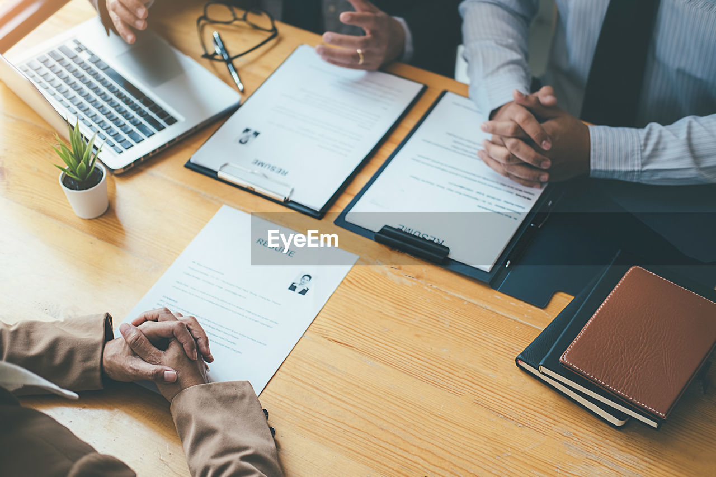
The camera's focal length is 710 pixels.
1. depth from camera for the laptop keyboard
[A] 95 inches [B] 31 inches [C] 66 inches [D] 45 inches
D
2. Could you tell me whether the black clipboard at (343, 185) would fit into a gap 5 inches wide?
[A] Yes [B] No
B
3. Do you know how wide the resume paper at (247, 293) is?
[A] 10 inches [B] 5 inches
A
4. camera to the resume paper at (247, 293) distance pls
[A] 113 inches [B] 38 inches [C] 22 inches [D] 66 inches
B
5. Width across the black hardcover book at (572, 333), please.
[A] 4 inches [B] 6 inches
B
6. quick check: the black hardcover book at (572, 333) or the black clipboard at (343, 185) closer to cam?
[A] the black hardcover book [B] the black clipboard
A
